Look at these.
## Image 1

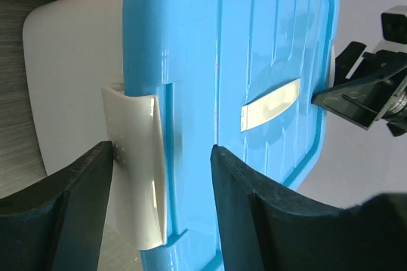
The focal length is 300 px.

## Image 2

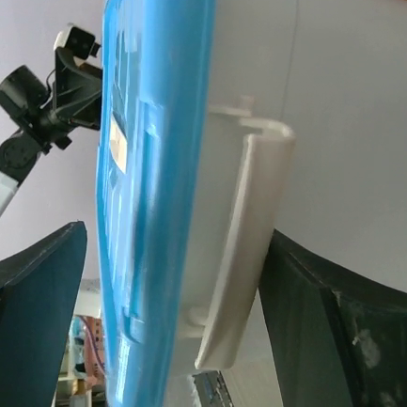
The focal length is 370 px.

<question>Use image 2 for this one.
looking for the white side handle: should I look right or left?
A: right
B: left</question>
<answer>A</answer>
